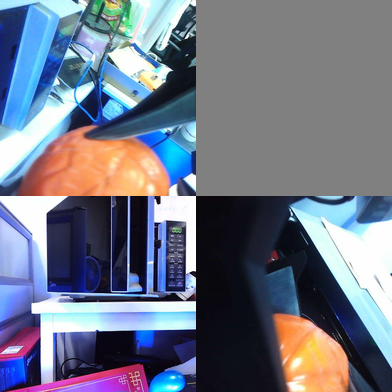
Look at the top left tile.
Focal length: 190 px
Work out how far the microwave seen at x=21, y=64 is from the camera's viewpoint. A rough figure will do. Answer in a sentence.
The distance between the camera and the microwave seen at x=21, y=64 comes out to 28 cm.
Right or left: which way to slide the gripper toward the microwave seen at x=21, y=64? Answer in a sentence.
Relative to my fingers, the microwave seen at x=21, y=64 is on my left.
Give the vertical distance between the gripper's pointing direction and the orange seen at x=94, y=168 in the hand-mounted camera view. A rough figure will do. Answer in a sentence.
In the wrist camera image, the vertical offset of the orange seen at x=94, y=168 from the gripper's pointing line is 2 cm up.
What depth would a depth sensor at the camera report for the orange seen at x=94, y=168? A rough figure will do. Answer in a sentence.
The orange seen at x=94, y=168 has a depth from the camera of 8 cm.
